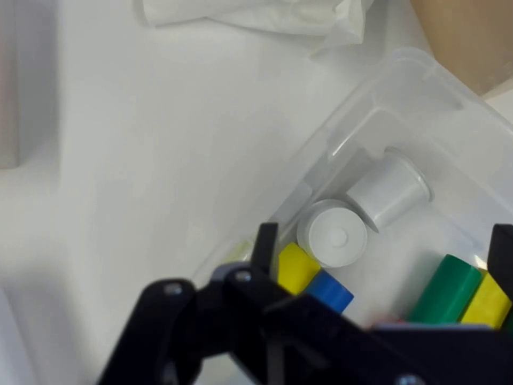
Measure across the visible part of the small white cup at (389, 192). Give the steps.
True span ≈ 3.8 cm
Endpoints: (371, 169), (404, 212)
Span in the image = √((404 − 371)² + (212 − 169)²) = 54 px
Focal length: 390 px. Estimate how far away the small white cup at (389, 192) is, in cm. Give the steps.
Depth = focal length × true span / span in the image = 390 × 3.8 / 54 = 27.4 cm
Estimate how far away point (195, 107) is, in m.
0.301
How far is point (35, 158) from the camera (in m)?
0.286
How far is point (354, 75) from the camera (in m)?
0.318
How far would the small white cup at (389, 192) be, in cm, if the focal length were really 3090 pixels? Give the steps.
Depth = focal length × true span / span in the image = 3090 × 3.8 / 54 = 217.4 cm
